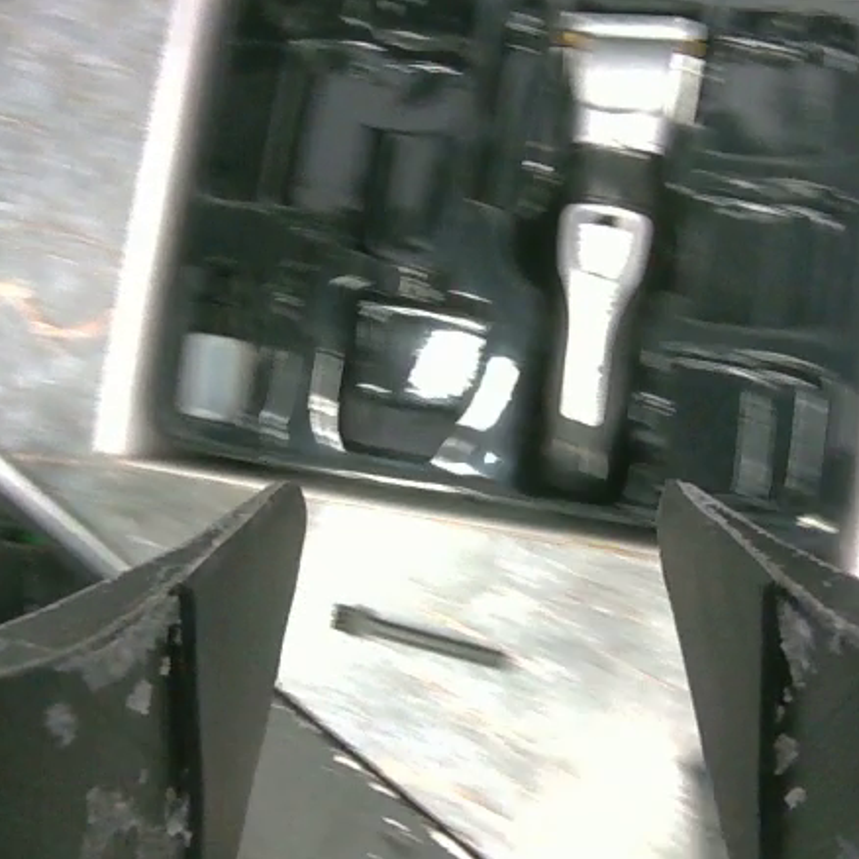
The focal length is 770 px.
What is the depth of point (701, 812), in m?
0.296
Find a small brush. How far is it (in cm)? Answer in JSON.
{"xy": [422, 636], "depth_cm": 31.9}
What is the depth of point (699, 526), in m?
0.125
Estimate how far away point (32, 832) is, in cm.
6.5
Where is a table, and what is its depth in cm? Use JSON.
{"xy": [4, 255], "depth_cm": 36.9}
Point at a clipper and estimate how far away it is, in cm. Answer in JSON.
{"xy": [605, 275], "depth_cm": 27.2}
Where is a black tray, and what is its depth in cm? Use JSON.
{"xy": [277, 138], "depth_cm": 32.9}
